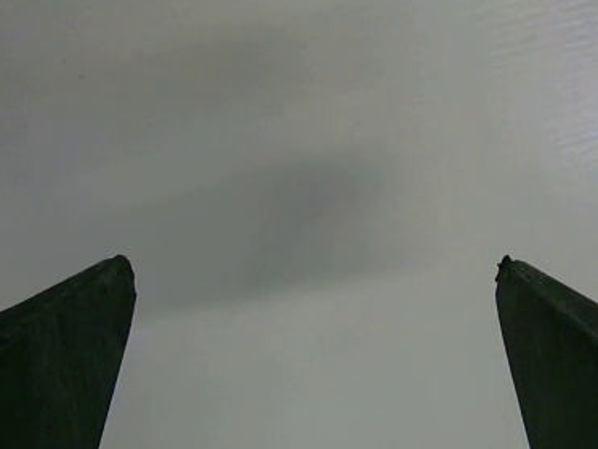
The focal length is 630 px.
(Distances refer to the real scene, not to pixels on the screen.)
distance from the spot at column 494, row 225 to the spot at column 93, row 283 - 14.2 centimetres
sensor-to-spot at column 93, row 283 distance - 13.1 centimetres
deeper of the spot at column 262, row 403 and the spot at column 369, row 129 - The spot at column 262, row 403
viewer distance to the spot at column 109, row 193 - 21.9 centimetres
